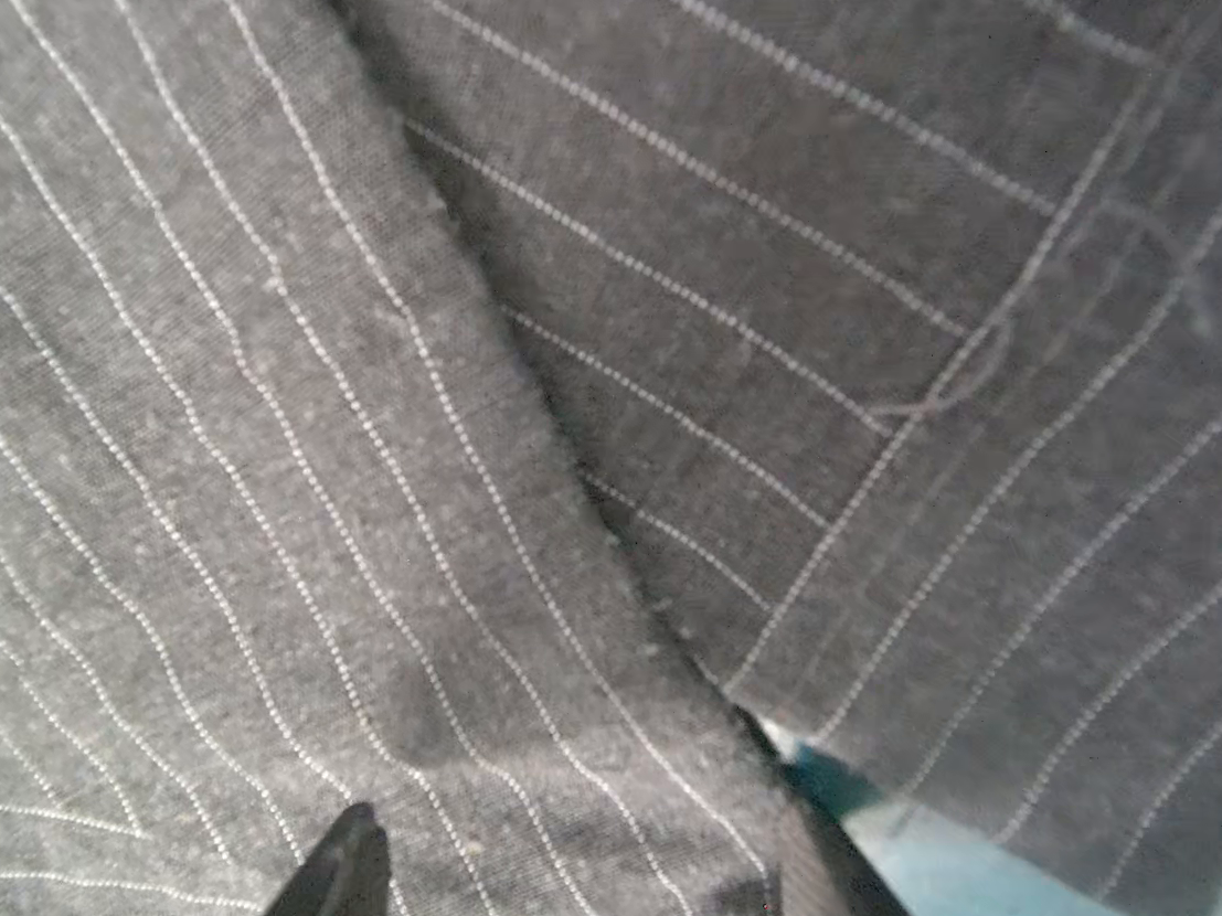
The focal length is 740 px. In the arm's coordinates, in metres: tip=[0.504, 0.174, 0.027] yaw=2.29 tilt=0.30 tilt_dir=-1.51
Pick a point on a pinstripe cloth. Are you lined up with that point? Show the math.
Pinstripe cloth: pixel (999, 170)
Spot straight below the gripper: (558, 813)
Error right in the picture ≈ 0.042 m
Error up in the picture ≈ 0.077 m
Picture right, in the arm's axes = (cos(yaw), sin(yaw)) = (cos(2.29), sin(2.29)) = (-0.659, 0.752)
Picture up, in the arm's axes = (-sin(yaw), cos(yaw)) = (-0.752, -0.659)
Move = error right · picture right + error up · picture up = 0.042 · (-0.659, 0.752) + 0.077 · (-0.752, -0.659) = (-0.086, -0.019) m
Target = tip + move = (0.504, 0.174) + (-0.086, -0.019) = (0.418, 0.155) m
Length of the move = √((-0.086)² + (-0.019)²) = 0.088 m
Lined up (within 0.02 m)? 0.088 ≥ 0.02, so no
